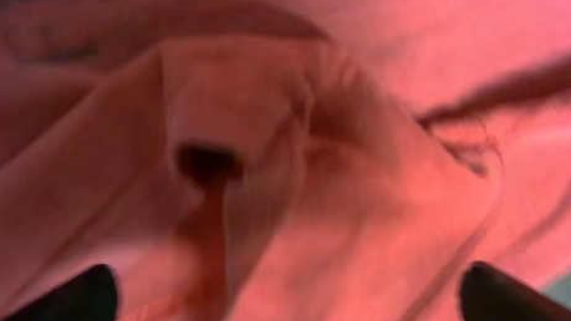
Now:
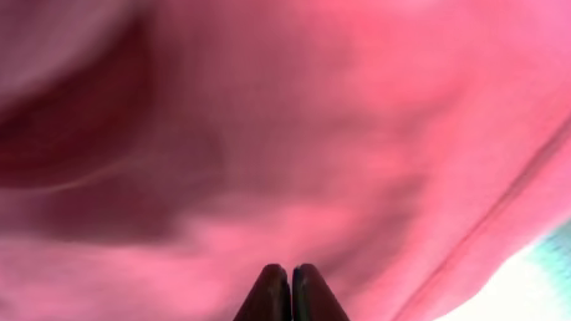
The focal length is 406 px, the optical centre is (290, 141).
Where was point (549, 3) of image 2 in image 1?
[439, 169]
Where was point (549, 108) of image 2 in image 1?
[434, 258]
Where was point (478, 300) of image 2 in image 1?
out of view
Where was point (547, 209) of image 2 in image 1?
out of view
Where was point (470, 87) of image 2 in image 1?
[368, 237]
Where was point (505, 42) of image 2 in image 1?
[400, 199]
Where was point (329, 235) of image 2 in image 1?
out of view
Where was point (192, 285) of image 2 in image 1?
out of view
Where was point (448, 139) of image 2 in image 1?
[345, 282]
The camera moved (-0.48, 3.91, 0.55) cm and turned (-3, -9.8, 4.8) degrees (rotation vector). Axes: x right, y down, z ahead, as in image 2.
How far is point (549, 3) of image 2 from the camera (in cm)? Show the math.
In image 1: (439, 169)
Lens distortion: small
With the camera's turn undone = (439, 169) rotated by (3, 9.8, -4.8) degrees = (525, 132)
Parallax in y = 132 - 3 = 129 px
Pixels from centre = 132 - 141 = -9 px
Depth = (focal length × move down - pixels from centre × move ahead) / parallax = (406 × 3.91 - (-9) × 0.55) / 129 = (1587.46 - (-4.95)) / 129 = 1592.41 / 129 = 12.3 cm
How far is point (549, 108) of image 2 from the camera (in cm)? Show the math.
In image 1: (434, 258)
Lens distortion: small
With the camera's turn undone = (434, 258) rotated by (3, 9.8, -4.8) degrees = (525, 228)
Parallax in y = 228 - 108 = 120 px
Pixels from centre = 228 - 141 = 87 px
Depth = (focal length × move down - pixels from centre × move ahead) / parallax = (406 × 3.91 - 87 × 0.55) / 120 = (1587.46 - 47.85) / 120 = 1539.61 / 120 = 12.8 cm
